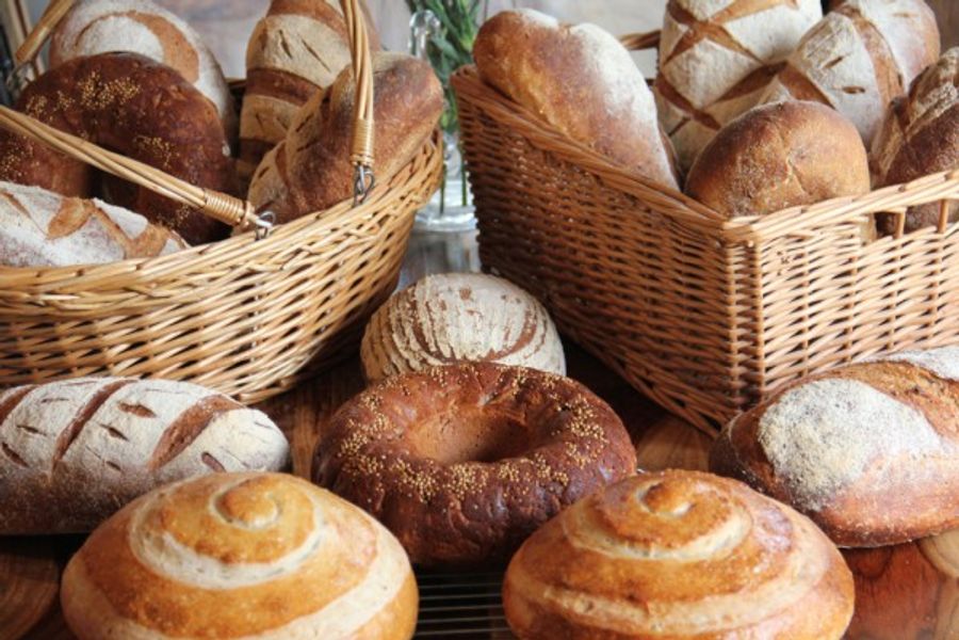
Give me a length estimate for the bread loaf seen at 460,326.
0.17 metres end to end.
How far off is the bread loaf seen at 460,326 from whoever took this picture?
Estimated at 1.64 metres.
